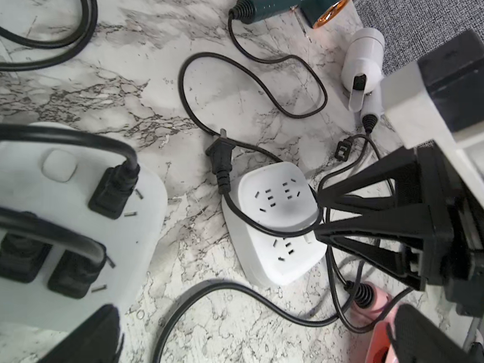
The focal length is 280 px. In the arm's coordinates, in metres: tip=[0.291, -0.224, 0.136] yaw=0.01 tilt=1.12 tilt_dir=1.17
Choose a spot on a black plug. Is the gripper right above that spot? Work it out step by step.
Black plug: at (219, 151)
Spot straight below the gripper: (130, 321)
Error right in the picture: about 0.044 m
Error up in the picture: about 0.121 m
Picture right, in the arm's axes = (cos(yaw), sin(yaw)) = (cos(0.01), sin(0.01)) = (1.000, 0.010)
Picture up, in the arm's axes = (-sin(yaw), cos(yaw)) = (-0.010, 1.000)
Move = error right * picture right + error up * picture up = 0.044 * (1.000, 0.010) + 0.121 * (-0.010, 1.000) = (0.043, 0.121) m
Goal = tip + move = (0.291, -0.224) + (0.043, 0.121) = (0.334, -0.103) m
Length of the move = sqrt(0.043^2 + 0.121^2) = 0.128 m
Lined up (within 0.02 m)? 0.128 >= 0.02, so no
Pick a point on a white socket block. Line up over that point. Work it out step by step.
White socket block: at (272, 195)
Spot straight below the gripper: (130, 321)
Error right in the picture: about 0.098 m
Error up in the picture: about 0.093 m
Picture right, in the arm's axes = (cos(yaw), sin(yaw)) = (cos(0.01), sin(0.01)) = (1.000, 0.010)
Picture up, in the arm's axes = (-sin(yaw), cos(yaw)) = (-0.010, 1.000)
Move = error right * picture right + error up * picture up = 0.098 * (1.000, 0.010) + 0.093 * (-0.010, 1.000) = (0.097, 0.094) m
Goal = tip + move = (0.291, -0.224) + (0.097, 0.094) = (0.388, -0.130) m
Length of the move = sqrt(0.097^2 + 0.094^2) = 0.135 m
Already lined up (within 0.02 m)? 0.135 >= 0.02, so no
